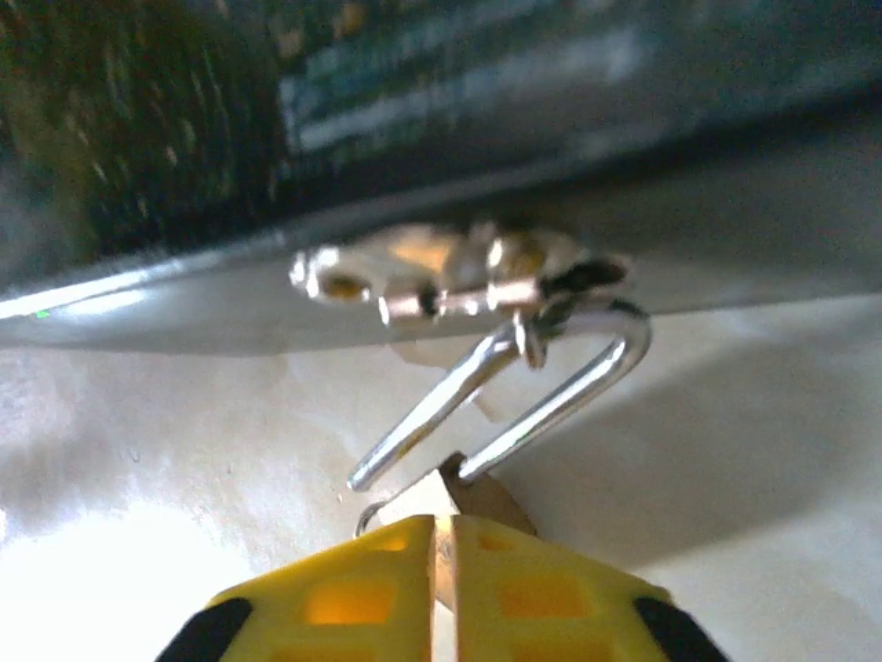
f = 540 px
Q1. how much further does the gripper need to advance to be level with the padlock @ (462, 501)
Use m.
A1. 0.014 m

